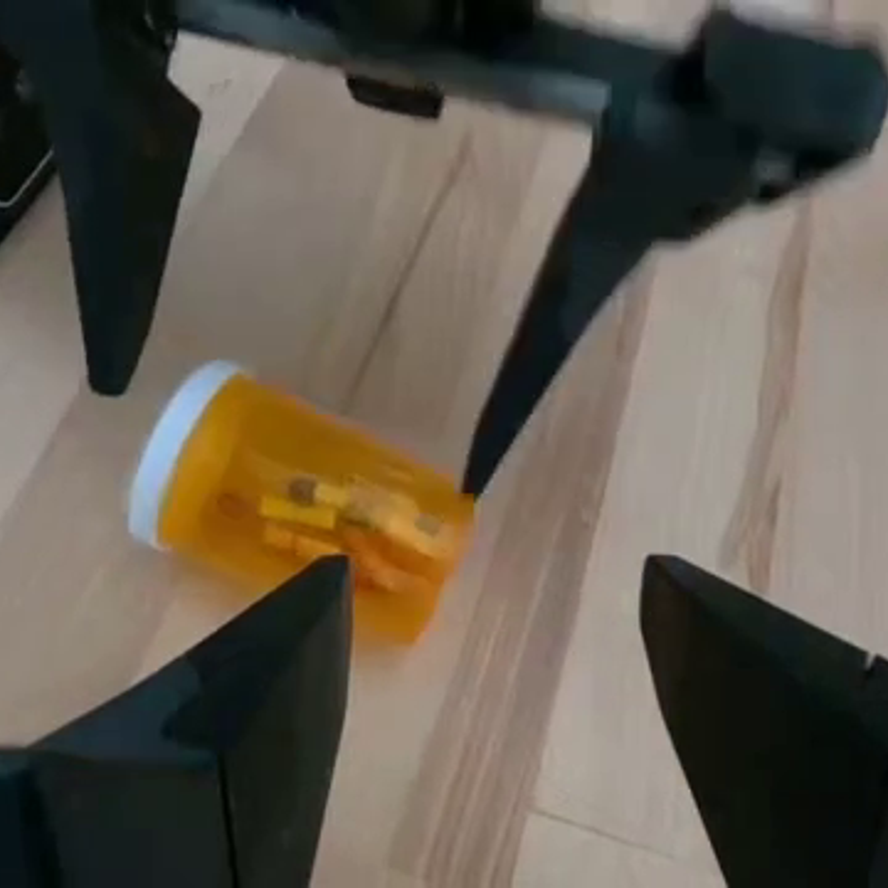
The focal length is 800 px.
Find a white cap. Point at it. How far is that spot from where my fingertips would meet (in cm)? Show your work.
Where the fingertips would meet: pixel (494, 586), depth: about 10.9 cm
White cap: pixel (203, 383), depth: about 16.7 cm
Forward = object depth - fingertip depth = 16.7 - 10.9 = 5.8 cm
Right of the fingertips: about -5.5 cm
Down from the fingertips: about -3.2 cm
Total distance = sqrt(forward^2 + right^2 + down^2) = sqrt(5.8^2 + (-5.5)^2 + (-3.2)^2) = 8.6 cm
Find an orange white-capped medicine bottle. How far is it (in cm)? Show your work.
Location: (270, 489)
Edges: (151, 435), (447, 576)
Size in the image = sqrt((447 - 151)^2 + (576 - 435)^2) = 328 px
Physical size: about 6.8 cm
Depth = focal length * physical size / size in the image = 800 * 6.8 / 328 = 16.6 cm
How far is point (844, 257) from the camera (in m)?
0.263
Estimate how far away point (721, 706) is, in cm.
8.3
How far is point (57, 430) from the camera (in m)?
0.204
